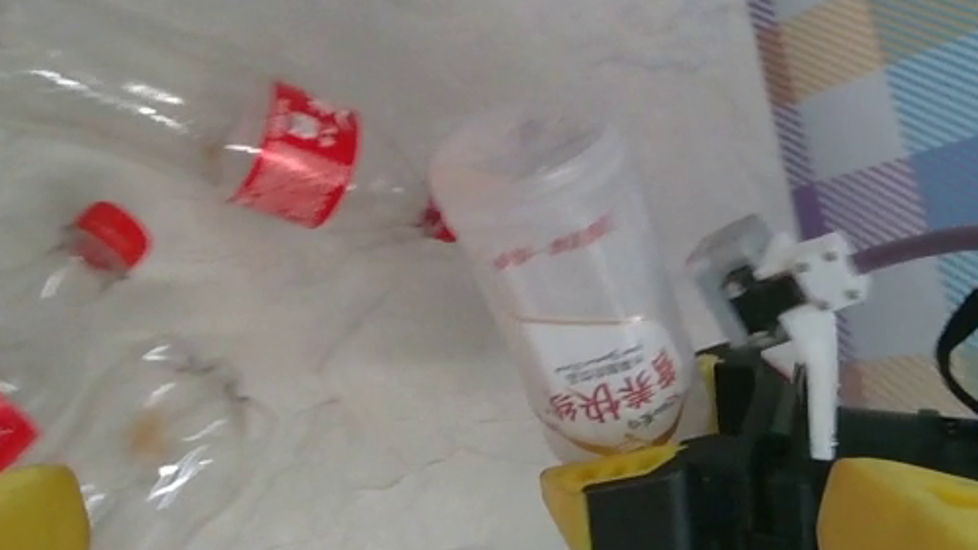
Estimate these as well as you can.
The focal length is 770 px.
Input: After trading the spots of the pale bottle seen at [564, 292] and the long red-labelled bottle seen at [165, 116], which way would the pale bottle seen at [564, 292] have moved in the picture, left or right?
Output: Left
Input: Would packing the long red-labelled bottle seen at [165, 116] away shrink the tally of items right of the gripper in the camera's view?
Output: No
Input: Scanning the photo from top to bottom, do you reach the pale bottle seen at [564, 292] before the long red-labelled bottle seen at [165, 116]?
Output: No
